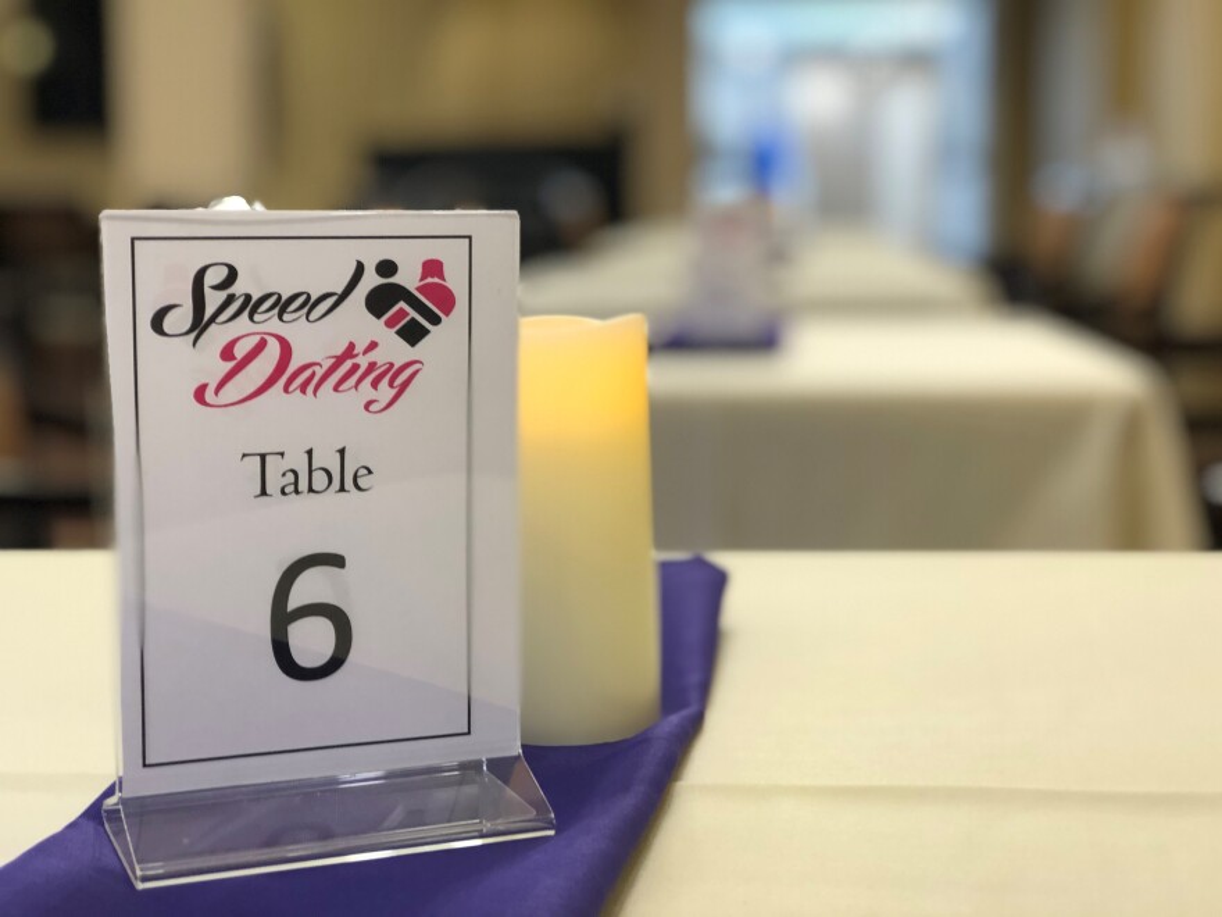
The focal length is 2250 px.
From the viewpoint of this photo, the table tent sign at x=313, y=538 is 69.4 centimetres away.
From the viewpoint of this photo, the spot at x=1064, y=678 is 85.0 centimetres away.
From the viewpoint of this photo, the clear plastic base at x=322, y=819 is 69.0 centimetres away.
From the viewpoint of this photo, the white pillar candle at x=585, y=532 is 76.7 centimetres away.
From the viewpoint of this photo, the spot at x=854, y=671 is 86.4 centimetres away.
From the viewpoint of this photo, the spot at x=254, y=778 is 70.0 centimetres away.
